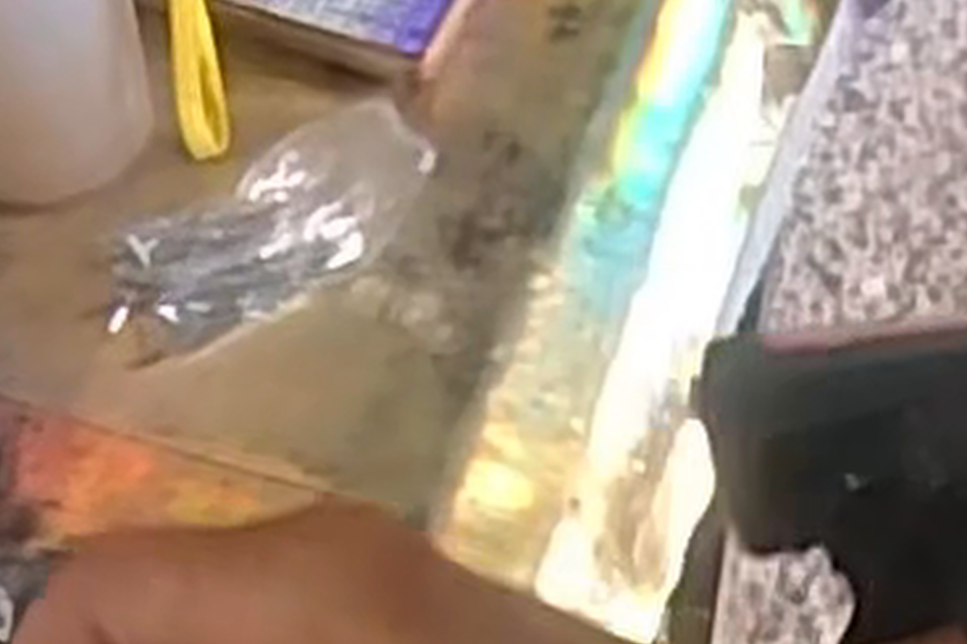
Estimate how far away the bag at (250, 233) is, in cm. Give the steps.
Edges: (107, 331), (427, 138)
Physical size ≈ 10.0 cm
Size in the image = √((427 − 107)² + (331 − 138)²) = 374 px
Focal length ≈ 1920 px
Depth = focal length × physical size ÷ size in the image = 1920 × 10.0 ÷ 374 = 51.3 cm
